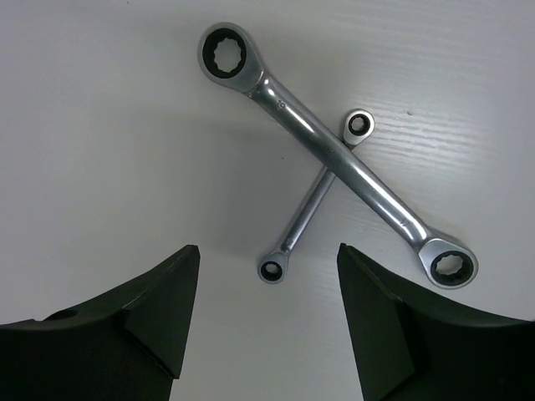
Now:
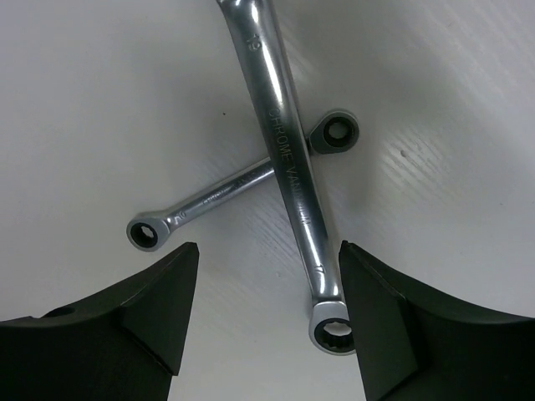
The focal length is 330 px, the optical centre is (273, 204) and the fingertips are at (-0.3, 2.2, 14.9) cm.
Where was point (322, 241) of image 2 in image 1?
[393, 201]
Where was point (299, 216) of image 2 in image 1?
[366, 195]
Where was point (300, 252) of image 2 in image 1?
[383, 220]
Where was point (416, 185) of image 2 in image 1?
[434, 128]
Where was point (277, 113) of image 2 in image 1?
[314, 136]
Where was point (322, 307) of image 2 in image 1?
[425, 251]
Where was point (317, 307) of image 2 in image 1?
[421, 253]
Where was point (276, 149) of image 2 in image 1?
[327, 157]
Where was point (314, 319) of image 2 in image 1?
[425, 265]
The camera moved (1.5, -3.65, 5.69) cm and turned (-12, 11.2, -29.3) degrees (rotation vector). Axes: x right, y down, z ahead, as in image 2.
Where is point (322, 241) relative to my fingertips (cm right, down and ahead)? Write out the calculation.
Same point in image 1: (393, 201)
Lens distortion: small
With the camera's turn undone = (393, 201) rotated by (12, -11.2, 29.3) degrees = (331, 177)
Shift in y = 177 - 241 = -64 px
Pixels from centre = 177 - 204 = -27 px
Depth = (focal length * move down - pixels from centre * move ahead) / shift = (330 * (-3.65) - (-27) * 5.69) / (-64) = (-1204.5 - (-153.63)) / (-64) = -1050.87 / (-64) = 16.4 cm
Right of the camera = (x - centre x) * depth / focal length = (322 - 273) * 16.4 / 330 = 2.4 cm
Down from the camera = (y - centre y) * depth / focal length = (241 - 204) * 16.4 / 330 = 1.8 cm
Offset = (right, down, depth) - fingertips = (2.4, 1.8, 16.4) - (-0.3, 2.2, 14.9) = (2.7, -0.4, 1.5) cm
Between the fingers? maybe
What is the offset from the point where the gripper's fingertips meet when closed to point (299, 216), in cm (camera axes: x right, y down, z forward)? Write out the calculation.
Same point in image 1: (366, 195)
Lens distortion: small
With the camera's turn undone = (366, 195) rotated by (12, -11.2, 29.3) degrees = (312, 159)
Shift in y = 159 - 216 = -57 px
Pixels from centre = 159 - 204 = -45 px
Depth = (focal length * move down - pixels from centre * move ahead) / shift = (330 * (-3.65) - (-45) * 5.69) / (-57) = (-1204.5 - (-256.05)) / (-57) = -948.45 / (-57) = 16.6 cm
Right of the camera = (x - centre x) * depth / focal length = (299 - 273) * 16.6 / 330 = 1.3 cm
Down from the camera = (y - centre y) * depth / focal length = (216 - 204) * 16.6 / 330 = 0.6 cm
Offset = (right, down, depth) - fingertips = (1.3, 0.6, 16.6) - (-0.3, 2.2, 14.9) = (1.6, -1.6, 1.7) cm
Between the fingers? no
